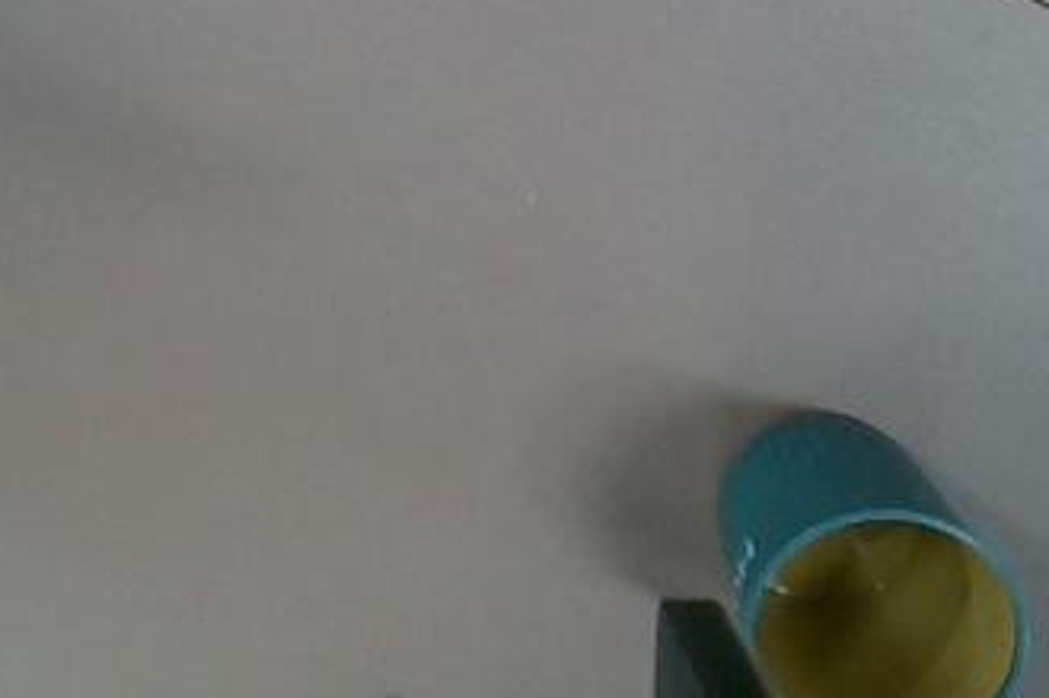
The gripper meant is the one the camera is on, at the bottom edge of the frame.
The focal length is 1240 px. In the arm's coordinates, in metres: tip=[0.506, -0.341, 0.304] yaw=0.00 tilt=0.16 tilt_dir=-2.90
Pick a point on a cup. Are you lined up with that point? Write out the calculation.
Cup: pixel (881, 616)
Where the gripper would land: (468, 261)
Gap right in the image ≈ 0.147 m
Gap up in the image ≈ -0.121 m
Image right, in the arm's axes = (cos(yaw), sin(yaw)) = (cos(0.00), sin(0.00)) = (1.000, 0.000)
Image up, in the arm's axes = (-sin(yaw), cos(yaw)) = (0.000, 1.000)
Move = gap right · image right + gap up · image up = 0.147 · (1.000, 0.000) + (-0.121) · (0.000, 1.000) = (0.147, -0.121) m
Goal = tip + move = (0.506, -0.341) + (0.147, -0.121) = (0.653, -0.462) m
Distance to move = √(0.147² + (-0.121)²) = 0.190 m
Lined up (within 0.02 m)? 0.190 ≥ 0.02, so no
